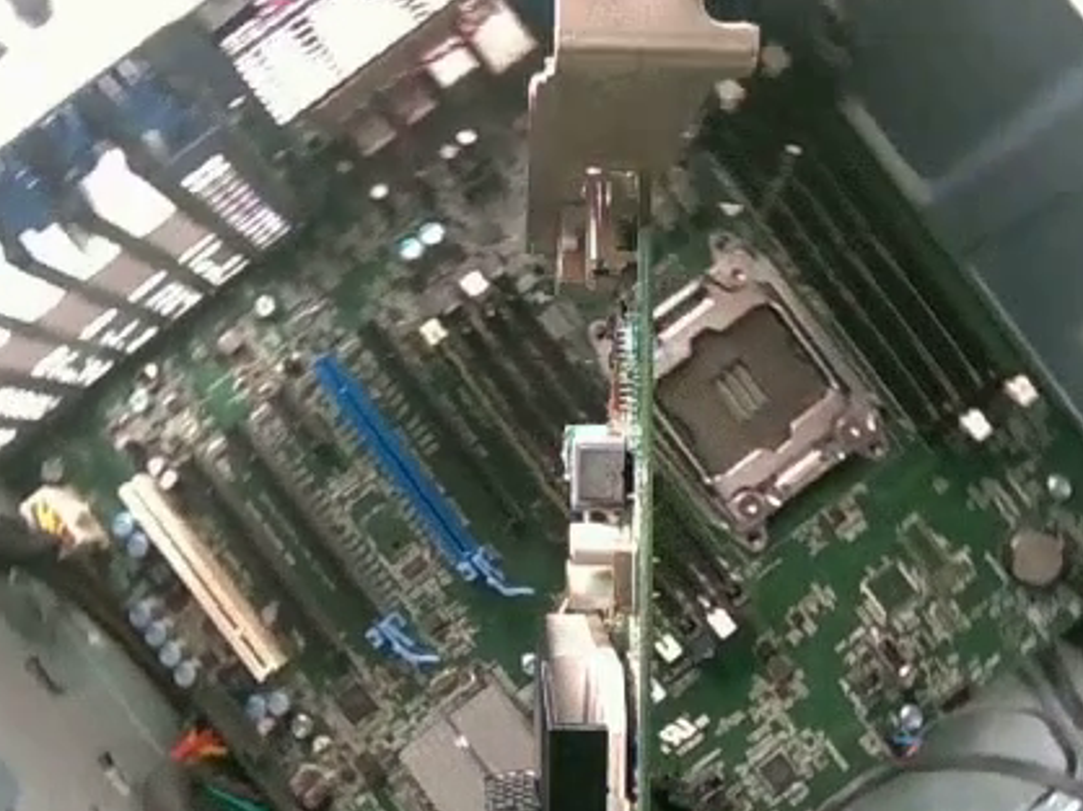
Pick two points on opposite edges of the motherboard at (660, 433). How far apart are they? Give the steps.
Real span ≈ 31.3 cm
Edges: (233, 758), (927, 232)
Apparent span = √((927 − 233)² + (758 − 232)²) = 871 px
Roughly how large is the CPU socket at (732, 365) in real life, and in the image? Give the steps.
Real span ≈ 8.3 cm
Edges: (680, 293), (815, 477)
Apparent span = √((815 − 680)² + (477 − 293)²) = 228 px
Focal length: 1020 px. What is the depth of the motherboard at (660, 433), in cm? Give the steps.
Depth = focal length × real span ÷ apparent span = 1020 × 31.3 ÷ 871 = 36.7 cm
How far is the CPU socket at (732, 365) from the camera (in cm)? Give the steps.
Depth = focal length × real span ÷ apparent span = 1020 × 8.3 ÷ 228 = 37.1 cm
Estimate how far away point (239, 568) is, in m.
0.377
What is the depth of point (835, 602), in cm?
37.6
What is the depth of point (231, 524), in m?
0.373
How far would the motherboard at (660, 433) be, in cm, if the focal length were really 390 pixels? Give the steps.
Depth = focal length × real span ÷ apparent span = 390 × 31.3 ÷ 871 = 14.0 cm
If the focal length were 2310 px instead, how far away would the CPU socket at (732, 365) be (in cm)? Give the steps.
Depth = focal length × real span ÷ apparent span = 2310 × 8.3 ÷ 228 = 84.1 cm
